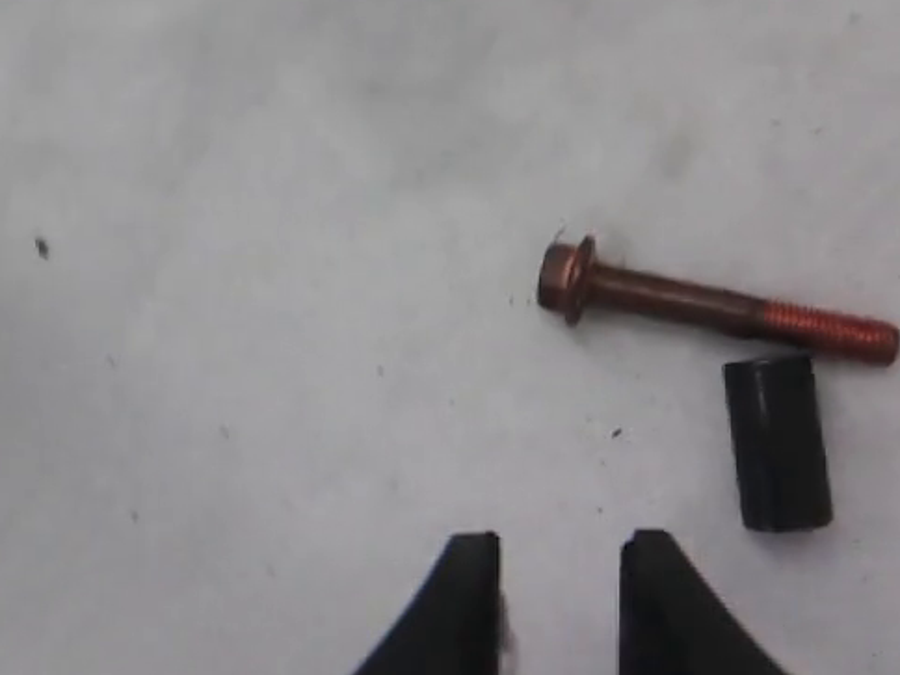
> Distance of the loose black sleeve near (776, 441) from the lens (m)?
~0.180 m
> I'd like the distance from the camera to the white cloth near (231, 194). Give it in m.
~0.219 m
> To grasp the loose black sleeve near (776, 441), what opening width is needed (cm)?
~1.8 cm
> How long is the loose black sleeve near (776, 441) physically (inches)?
~1.3 in
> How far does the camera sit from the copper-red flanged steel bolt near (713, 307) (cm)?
~18.9 cm
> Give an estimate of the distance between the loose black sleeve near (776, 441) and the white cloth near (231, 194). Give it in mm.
~138 mm
